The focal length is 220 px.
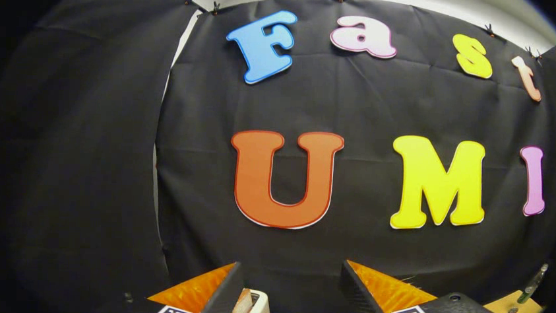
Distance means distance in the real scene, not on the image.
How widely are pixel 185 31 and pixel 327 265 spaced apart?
109.3 centimetres

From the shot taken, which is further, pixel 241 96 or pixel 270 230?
pixel 241 96

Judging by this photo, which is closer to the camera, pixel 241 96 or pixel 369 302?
pixel 369 302

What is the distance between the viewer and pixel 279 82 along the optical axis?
0.619 meters

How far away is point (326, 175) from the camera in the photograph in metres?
0.546

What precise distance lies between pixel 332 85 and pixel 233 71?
337mm

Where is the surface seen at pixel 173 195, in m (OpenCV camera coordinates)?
(-0.327, 0.128, 0.585)

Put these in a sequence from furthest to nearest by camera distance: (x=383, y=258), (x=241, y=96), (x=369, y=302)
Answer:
(x=241, y=96) → (x=383, y=258) → (x=369, y=302)

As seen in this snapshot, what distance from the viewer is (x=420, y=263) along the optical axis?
0.430m

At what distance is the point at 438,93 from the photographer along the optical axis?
49.9 cm

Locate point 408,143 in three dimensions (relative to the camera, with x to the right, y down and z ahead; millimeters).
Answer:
(366, -48, 510)

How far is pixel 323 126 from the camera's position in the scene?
57.3cm

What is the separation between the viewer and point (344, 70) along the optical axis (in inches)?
22.84

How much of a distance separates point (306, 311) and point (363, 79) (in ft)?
2.747

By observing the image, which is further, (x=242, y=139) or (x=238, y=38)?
(x=238, y=38)

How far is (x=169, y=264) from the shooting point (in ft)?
1.829

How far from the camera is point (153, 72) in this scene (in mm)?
571

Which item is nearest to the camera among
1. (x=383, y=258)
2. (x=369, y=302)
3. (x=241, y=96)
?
(x=369, y=302)

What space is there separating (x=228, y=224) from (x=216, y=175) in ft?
0.534

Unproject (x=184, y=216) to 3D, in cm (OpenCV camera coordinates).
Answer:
(-29.3, 20.2, 57.5)

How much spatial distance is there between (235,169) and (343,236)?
0.370 meters

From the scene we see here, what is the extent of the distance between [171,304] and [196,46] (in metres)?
0.896

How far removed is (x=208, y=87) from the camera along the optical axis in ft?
2.141
